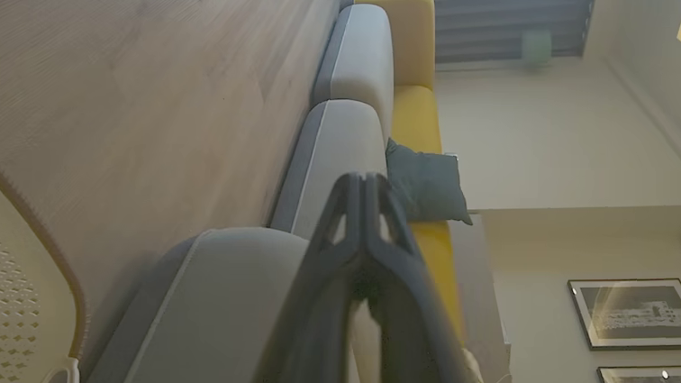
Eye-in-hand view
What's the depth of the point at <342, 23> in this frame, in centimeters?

Roughly 242.7 cm.

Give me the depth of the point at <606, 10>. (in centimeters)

Roughly 307.6 cm.

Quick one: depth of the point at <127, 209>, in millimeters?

Roughly 790 mm.

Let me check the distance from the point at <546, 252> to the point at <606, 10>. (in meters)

Roughly 2.008 m.

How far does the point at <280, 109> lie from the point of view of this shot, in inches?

Roughly 62.4 in.

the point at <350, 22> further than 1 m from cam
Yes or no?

Yes.

